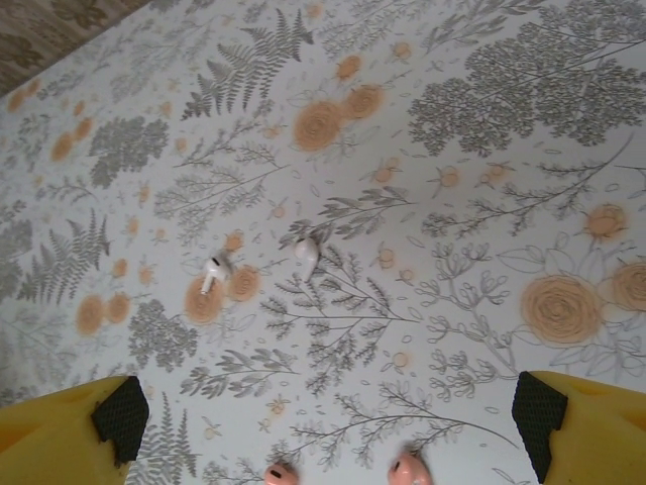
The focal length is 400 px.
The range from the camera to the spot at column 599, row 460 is 67 mm.
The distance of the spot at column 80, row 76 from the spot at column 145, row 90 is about 151 mm.
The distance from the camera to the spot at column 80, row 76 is 519 mm.
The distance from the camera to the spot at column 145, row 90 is 445 mm.
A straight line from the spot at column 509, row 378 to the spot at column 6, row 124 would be 722 mm long.
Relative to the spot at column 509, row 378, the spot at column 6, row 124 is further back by 354 mm.
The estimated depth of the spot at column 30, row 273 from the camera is 454 mm.
